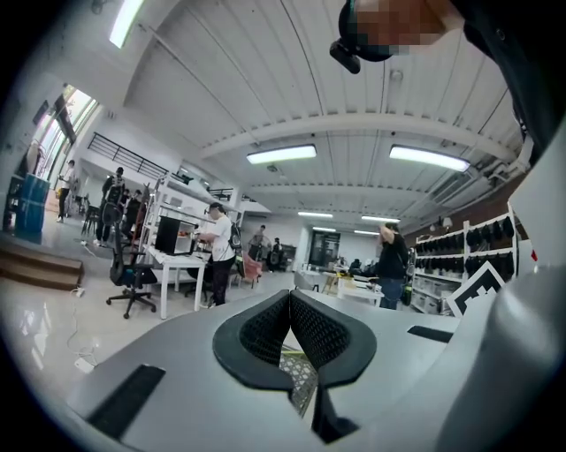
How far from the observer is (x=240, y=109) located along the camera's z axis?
1.455 meters

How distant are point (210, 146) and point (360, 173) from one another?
3.121 metres

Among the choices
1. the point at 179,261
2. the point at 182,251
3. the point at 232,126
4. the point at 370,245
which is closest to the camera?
the point at 179,261

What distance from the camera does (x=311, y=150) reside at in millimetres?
1637

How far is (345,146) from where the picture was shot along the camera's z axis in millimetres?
1827

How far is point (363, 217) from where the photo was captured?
12.825 ft

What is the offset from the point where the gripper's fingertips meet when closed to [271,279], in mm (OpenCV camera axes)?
(-465, 1683, 3983)

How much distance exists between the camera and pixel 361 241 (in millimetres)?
5153

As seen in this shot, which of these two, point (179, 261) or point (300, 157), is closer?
point (179, 261)

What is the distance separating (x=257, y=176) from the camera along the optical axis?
3.337 metres

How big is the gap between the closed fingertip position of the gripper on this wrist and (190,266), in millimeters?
1827

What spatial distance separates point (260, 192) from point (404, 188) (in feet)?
12.527

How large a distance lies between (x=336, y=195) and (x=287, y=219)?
226.6 cm

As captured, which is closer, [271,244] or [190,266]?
[190,266]

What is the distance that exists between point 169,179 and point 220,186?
6567 mm

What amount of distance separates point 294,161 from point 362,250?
15.043 ft

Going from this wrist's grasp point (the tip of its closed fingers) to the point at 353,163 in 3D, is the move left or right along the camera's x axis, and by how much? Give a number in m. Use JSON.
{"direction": "right", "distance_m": 1.225}

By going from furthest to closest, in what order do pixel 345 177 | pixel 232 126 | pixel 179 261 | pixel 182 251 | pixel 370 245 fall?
pixel 370 245 → pixel 345 177 → pixel 232 126 → pixel 182 251 → pixel 179 261

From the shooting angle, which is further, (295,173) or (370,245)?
(370,245)

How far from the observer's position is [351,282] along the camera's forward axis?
176.1 centimetres

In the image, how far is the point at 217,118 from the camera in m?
1.610

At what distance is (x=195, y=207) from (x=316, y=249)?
624.8cm

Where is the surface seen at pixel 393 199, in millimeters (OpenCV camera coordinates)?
(2885, -685, 2988)

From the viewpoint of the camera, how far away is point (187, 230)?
1.626 m

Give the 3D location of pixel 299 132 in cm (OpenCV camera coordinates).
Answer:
(17.3, -122.7, 155.6)

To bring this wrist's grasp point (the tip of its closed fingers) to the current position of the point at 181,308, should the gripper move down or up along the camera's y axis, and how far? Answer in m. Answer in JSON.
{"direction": "down", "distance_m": 1.105}

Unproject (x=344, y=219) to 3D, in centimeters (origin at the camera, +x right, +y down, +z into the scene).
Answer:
(228.1, -23.8, 499.6)
